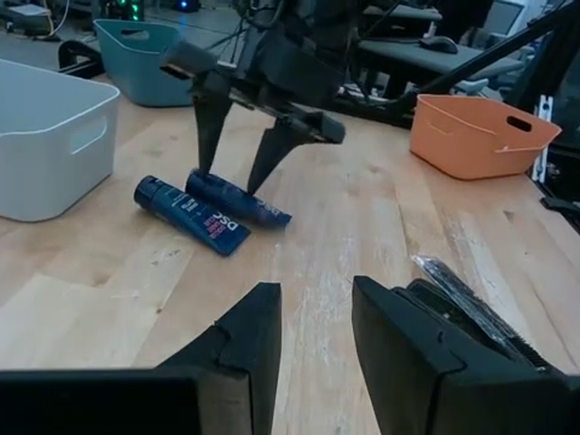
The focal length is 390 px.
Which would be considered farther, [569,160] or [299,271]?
[569,160]

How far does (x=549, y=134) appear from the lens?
1.955 feet

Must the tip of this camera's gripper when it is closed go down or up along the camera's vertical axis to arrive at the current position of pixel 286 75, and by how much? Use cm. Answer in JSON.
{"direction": "up", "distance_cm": 13.3}

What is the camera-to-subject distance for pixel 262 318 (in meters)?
0.078

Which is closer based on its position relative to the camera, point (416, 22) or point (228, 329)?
point (228, 329)

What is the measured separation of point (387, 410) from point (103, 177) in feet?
1.200

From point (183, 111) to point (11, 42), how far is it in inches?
148.86

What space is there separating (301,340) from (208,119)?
0.198 m

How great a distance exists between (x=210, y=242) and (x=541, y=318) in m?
0.289

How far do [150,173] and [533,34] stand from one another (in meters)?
0.611

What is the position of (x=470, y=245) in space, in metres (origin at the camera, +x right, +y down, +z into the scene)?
(0.189, 0.030, 0.414)

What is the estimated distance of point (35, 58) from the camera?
310.0cm

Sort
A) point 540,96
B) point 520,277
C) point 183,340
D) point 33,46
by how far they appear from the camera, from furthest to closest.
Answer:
point 33,46 → point 540,96 → point 520,277 → point 183,340

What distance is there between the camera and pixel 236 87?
33.4 centimetres

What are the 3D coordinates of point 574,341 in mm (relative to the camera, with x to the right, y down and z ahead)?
(230, 100, 320)

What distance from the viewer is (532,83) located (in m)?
0.657

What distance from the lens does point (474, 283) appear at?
14.16 inches

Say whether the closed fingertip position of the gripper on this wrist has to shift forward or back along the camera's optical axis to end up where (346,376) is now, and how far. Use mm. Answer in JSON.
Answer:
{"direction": "forward", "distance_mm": 139}

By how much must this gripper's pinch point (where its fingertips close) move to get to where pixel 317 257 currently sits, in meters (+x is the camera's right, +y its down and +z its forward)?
(0.017, 0.015, 0.235)

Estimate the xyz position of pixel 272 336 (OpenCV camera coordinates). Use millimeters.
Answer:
(-4, 24, 80)

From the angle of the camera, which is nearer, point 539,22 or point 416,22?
point 539,22

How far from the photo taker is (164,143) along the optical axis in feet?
1.557

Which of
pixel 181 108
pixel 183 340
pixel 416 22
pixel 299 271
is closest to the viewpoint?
pixel 183 340

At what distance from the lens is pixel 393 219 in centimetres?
42.9

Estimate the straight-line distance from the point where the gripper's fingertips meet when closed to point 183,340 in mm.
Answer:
166

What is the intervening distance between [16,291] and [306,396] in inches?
7.86

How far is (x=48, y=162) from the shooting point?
0.288m
